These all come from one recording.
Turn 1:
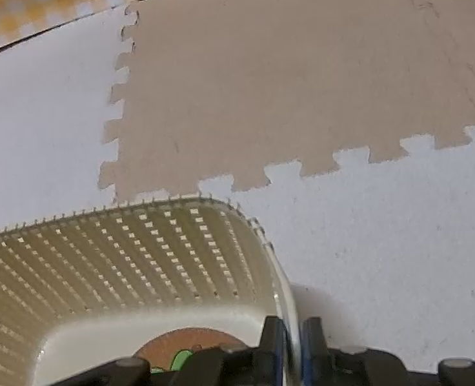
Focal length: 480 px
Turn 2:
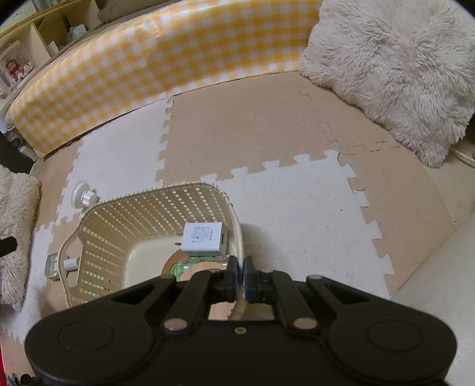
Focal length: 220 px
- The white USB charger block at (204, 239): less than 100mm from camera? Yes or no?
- no
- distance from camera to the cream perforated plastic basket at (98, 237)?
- ~234mm
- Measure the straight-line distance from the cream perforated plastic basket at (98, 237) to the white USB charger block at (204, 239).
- ~139mm
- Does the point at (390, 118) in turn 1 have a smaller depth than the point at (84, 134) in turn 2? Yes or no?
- yes
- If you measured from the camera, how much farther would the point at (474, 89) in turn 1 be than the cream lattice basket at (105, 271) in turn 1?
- ~78mm
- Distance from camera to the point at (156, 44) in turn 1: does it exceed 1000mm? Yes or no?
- no
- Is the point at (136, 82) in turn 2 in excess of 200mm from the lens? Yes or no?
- yes
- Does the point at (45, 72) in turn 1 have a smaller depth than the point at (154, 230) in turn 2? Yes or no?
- no
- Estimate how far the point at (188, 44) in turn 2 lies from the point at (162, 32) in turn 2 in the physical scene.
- ~62mm
